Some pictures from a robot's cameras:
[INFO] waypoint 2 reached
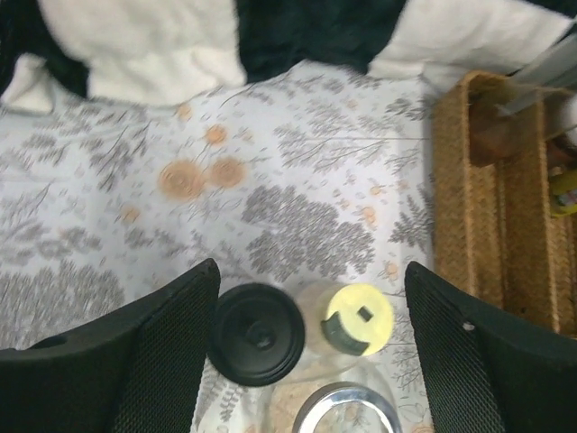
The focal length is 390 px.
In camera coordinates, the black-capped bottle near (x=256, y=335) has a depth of 22.9 centimeters.
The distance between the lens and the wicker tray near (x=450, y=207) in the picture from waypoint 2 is 35.3 centimeters.
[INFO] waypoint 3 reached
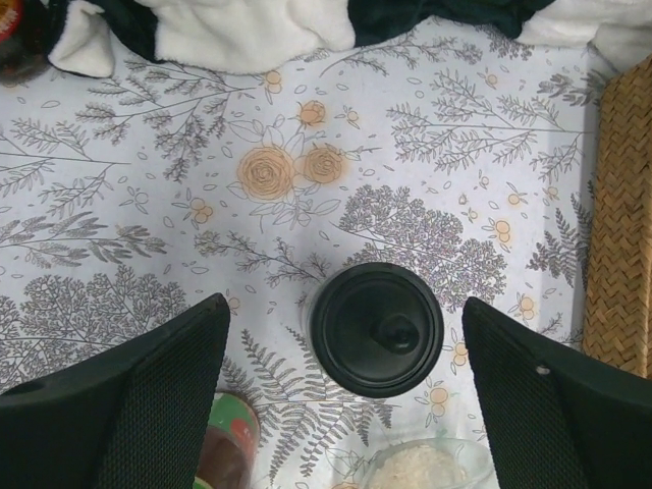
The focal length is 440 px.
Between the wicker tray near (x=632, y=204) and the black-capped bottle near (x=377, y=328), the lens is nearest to the black-capped bottle.
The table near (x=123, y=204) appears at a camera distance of 30.1 centimeters.
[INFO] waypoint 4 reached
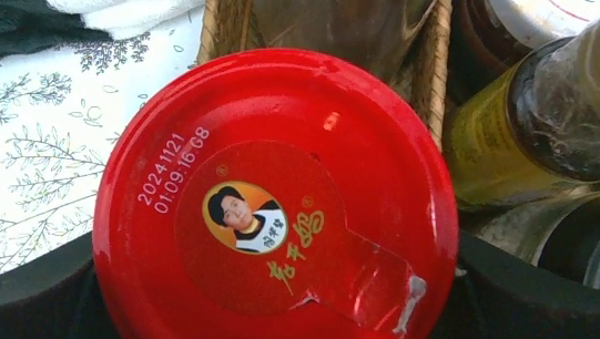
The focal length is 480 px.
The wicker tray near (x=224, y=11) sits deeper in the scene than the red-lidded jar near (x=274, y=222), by 9.4 centimeters.
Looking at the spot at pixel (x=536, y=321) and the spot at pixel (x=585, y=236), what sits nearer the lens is the spot at pixel (x=536, y=321).
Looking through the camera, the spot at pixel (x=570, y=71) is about 9.3 centimeters away.
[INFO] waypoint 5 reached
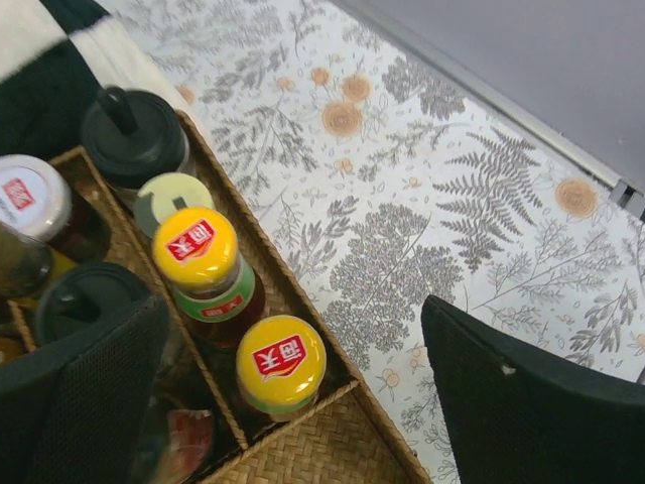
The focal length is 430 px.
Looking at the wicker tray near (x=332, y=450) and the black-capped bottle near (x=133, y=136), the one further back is the wicker tray.
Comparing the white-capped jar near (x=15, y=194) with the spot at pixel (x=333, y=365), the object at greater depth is the spot at pixel (x=333, y=365).
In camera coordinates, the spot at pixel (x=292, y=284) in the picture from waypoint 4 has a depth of 8.5 centimeters.
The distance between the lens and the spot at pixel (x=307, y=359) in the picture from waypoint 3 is 29.8 centimeters.
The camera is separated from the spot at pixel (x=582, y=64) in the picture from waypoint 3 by 34.6 centimeters.
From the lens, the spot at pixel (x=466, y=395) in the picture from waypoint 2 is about 8.6 centimeters away.
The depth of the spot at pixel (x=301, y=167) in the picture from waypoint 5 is 40.3 centimeters.
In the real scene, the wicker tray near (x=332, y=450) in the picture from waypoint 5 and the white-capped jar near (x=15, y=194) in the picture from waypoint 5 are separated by 28.0 centimeters, point to point.
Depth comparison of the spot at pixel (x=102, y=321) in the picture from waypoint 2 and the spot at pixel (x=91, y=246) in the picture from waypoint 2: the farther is the spot at pixel (x=91, y=246) in the picture from waypoint 2.
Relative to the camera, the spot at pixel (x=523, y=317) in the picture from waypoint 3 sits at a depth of 31.4 centimeters.
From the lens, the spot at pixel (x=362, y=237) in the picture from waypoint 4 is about 8.5 centimeters away.
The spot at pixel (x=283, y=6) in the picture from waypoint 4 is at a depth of 13.9 centimeters.
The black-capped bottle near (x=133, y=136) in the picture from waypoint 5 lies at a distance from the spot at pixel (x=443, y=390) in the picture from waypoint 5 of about 23.2 centimeters.
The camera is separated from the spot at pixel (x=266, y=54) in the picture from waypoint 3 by 30.6 centimeters.
